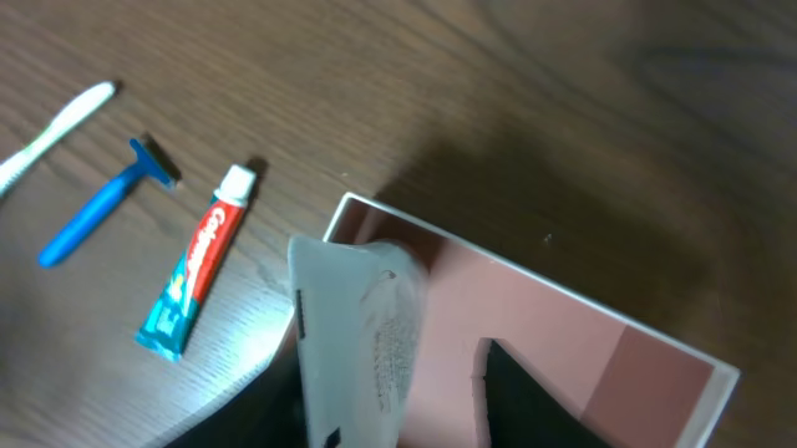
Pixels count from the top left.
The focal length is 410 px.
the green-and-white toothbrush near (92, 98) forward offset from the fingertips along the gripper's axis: 21.3 cm
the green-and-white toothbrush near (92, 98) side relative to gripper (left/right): Left
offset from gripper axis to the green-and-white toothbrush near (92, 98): Left 21.0 cm and up 3.4 cm
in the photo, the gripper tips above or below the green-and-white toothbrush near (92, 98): Below
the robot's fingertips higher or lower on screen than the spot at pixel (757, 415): Higher
